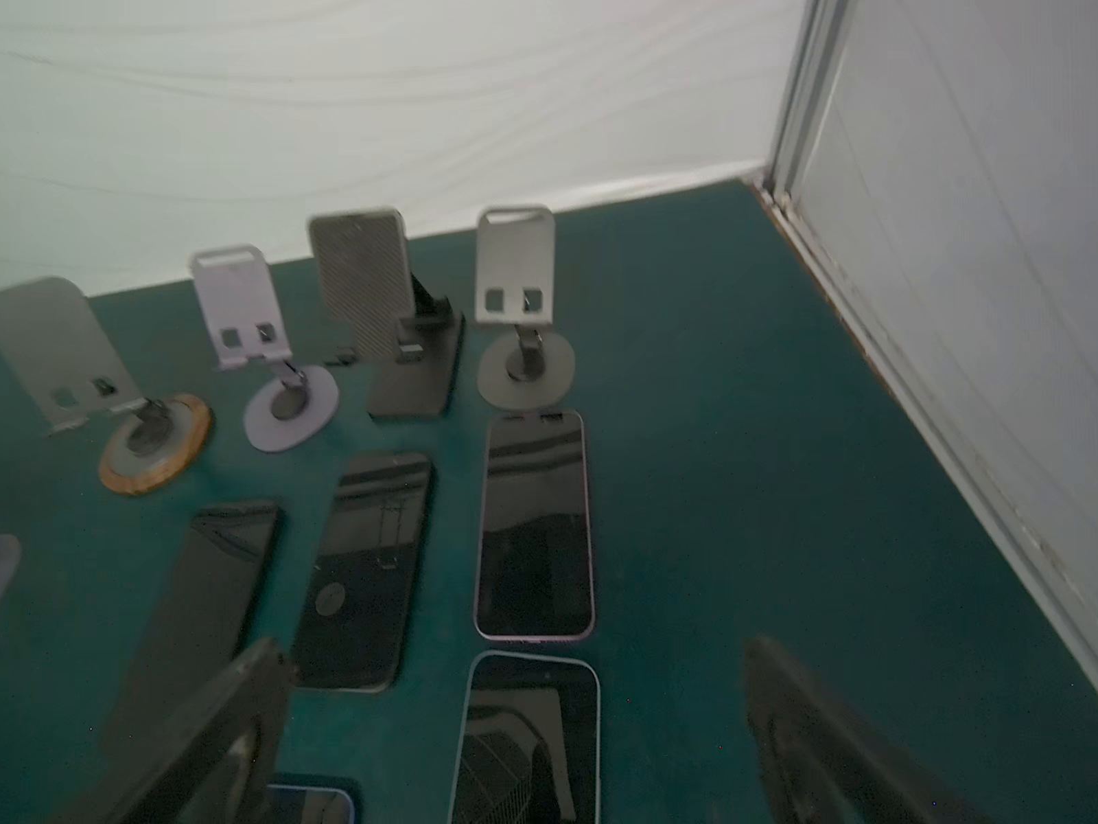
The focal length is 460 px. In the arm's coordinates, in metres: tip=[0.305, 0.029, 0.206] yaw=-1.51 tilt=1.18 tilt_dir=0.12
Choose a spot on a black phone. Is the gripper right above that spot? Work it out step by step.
Black phone: at (530, 753)
Where the gripper would land: (550, 770)
Gap right in the picture ≈ -0.010 m
Gap up in the picture ≈ 0.008 m
Picture right, in the arm's axes = (cos(yaw), sin(yaw)) = (cos(-1.51), sin(-1.51)) = (0.061, -0.998)
Picture up, in the arm's axes = (-sin(yaw), cos(yaw)) = (0.998, 0.061)
Move = gap right * picture right + gap up * picture up = -0.010 * (0.061, -0.998) + 0.008 * (0.998, 0.061) = (0.007, 0.010) m
Goal = tip + move = (0.305, 0.029) + (0.007, 0.010) = (0.312, 0.039) m
Distance to move = sqrt(0.007^2 + 0.010^2) = 0.012 m
Lined up (within 0.02 m)? 0.012 < 0.02, so yes
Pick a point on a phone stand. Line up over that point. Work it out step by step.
Phone stand: at (293, 407)
Where the gripper would land: (550, 770)
Gap right in the picture ≈ -0.209 m
Gap up in the picture ≈ 0.246 m
Picture right, in the arm's axes = (cos(yaw), sin(yaw)) = (cos(-1.51), sin(-1.51)) = (0.061, -0.998)
Picture up, in the arm's axes = (-sin(yaw), cos(yaw)) = (0.998, 0.061)
Move = gap right * picture right + gap up * picture up = -0.209 * (0.061, -0.998) + 0.246 * (0.998, 0.061) = (0.233, 0.224) m
Goal = tip + move = (0.305, 0.029) + (0.233, 0.224) = (0.538, 0.253) m
Distance to move = sqrt(0.233^2 + 0.224^2) = 0.323 m
Lined up before the move (within 0.02 m)? 0.323 >= 0.02, so no
